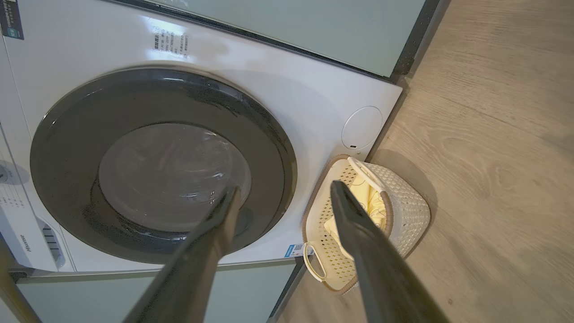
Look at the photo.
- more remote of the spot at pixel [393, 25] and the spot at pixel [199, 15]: the spot at pixel [393, 25]
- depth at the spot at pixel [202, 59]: 0.346 m
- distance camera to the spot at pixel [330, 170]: 0.542 m
